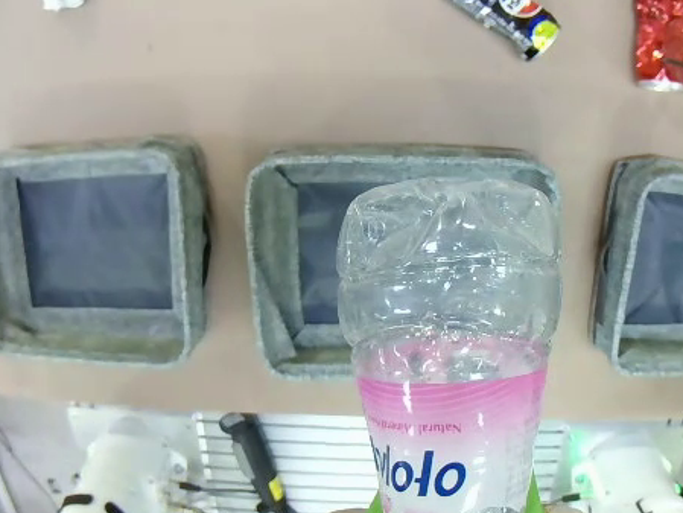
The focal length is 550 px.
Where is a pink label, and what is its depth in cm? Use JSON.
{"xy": [451, 443], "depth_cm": 10.1}
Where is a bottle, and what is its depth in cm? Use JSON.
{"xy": [447, 261], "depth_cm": 9.9}
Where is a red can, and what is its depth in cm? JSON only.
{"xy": [663, 17], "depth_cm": 45.6}
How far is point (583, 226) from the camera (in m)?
0.581
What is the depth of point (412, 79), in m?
0.508
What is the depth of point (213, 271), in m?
0.576
